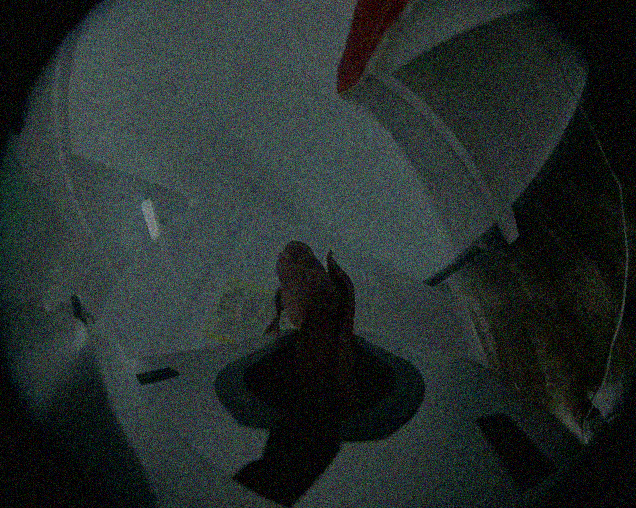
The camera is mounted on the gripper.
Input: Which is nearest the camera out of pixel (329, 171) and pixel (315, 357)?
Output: Pixel (315, 357)
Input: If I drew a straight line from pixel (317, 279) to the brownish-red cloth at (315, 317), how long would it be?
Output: Roughly 0.024 metres
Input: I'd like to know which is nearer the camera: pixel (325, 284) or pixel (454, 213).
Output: Pixel (325, 284)
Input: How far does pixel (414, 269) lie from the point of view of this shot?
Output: Roughly 0.507 metres
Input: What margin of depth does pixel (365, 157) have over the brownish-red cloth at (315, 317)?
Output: Roughly 0.190 metres
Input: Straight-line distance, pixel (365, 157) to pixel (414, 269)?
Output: Roughly 0.433 metres
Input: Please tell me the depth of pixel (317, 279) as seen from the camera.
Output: Roughly 0.096 metres
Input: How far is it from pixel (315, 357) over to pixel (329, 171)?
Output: Roughly 0.332 metres
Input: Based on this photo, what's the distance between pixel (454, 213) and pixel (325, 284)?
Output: Roughly 0.470 metres
